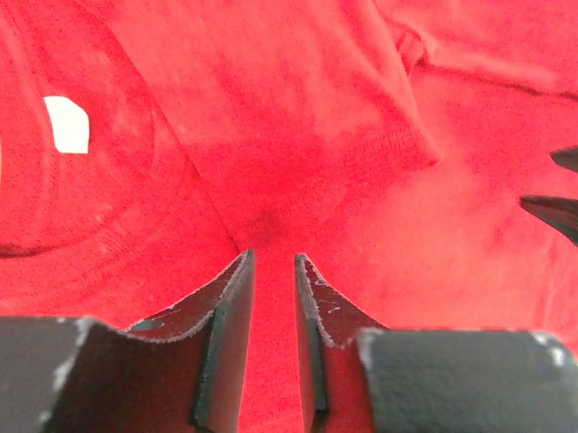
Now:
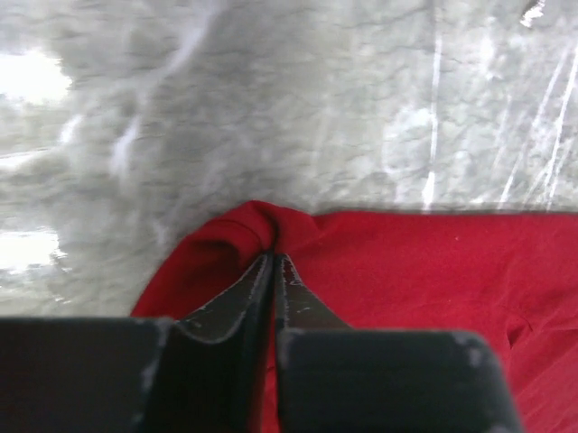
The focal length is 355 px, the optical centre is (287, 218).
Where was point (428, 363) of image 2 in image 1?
on the gripper
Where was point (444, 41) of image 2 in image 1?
out of view
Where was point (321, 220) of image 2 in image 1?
out of view
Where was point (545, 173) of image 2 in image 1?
out of view
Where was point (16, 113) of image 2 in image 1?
out of view
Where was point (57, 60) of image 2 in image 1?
out of view
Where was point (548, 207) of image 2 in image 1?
out of view
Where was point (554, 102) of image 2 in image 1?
out of view
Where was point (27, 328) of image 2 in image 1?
on the gripper
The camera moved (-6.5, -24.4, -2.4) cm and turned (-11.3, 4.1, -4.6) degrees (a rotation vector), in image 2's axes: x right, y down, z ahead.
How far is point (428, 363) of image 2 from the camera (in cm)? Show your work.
In image 1: it moves with the camera, so can't triangulate
Estimated depth ≈ 3.1 cm
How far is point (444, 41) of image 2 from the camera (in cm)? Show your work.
In image 1: out of view, so can't triangulate
Estimated depth ≈ 15.2 cm
